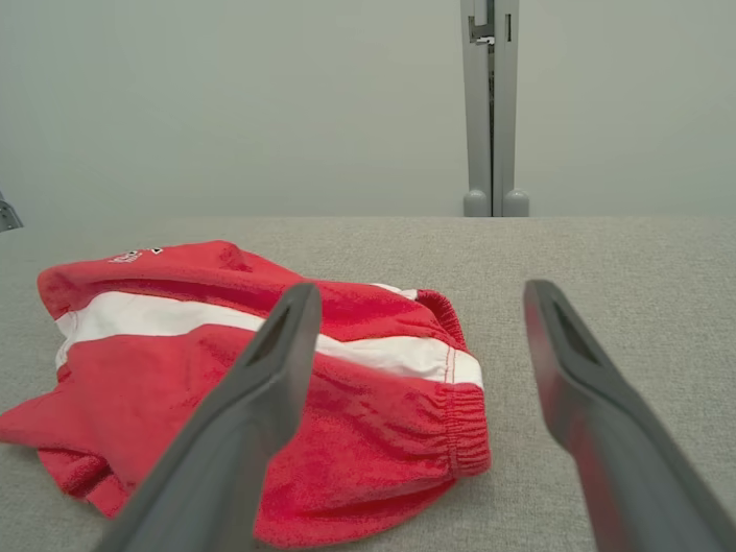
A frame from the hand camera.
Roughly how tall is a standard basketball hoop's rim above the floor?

A standard basketball rim is about 3 metres, or 10 feet, above the floor.

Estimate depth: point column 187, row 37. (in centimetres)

approx. 81.4 cm

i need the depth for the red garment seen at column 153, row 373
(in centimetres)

approx. 26.8 cm

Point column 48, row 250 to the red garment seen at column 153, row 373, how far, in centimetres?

approx. 37.3 cm

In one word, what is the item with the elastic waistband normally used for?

Wearing

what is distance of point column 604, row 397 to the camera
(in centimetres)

approx. 7.8 cm

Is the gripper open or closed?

The gripper is open, with a clear gap between its two fingers.

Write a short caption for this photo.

A crumpled piece of clothing lies on a grey surface in front of a robot gripper.

